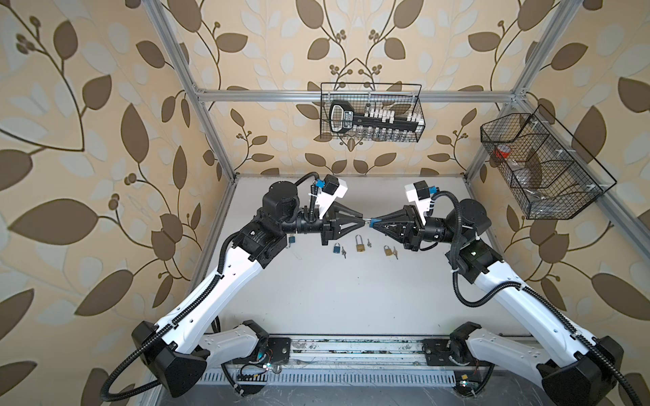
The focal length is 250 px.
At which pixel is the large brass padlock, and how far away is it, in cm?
(360, 247), 97.2 cm
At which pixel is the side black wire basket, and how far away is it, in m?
(535, 157), 0.818 m
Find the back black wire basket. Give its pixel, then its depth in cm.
(365, 112), 83.2 cm
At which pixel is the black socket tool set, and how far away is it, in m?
(374, 123), 0.847 m
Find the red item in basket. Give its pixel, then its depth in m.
(503, 151), 0.893 m
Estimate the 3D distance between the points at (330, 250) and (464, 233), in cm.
55.8
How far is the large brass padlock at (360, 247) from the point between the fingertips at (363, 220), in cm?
41.4
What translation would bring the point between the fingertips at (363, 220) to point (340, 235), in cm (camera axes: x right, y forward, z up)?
-5.5, -1.9, -3.1
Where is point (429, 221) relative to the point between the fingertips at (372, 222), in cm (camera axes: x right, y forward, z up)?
12.5, -1.9, 0.4
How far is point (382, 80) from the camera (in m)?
0.910
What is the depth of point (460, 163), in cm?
120.8
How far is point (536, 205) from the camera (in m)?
0.652
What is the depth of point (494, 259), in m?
0.515
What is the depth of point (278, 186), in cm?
49.7
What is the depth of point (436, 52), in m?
0.839
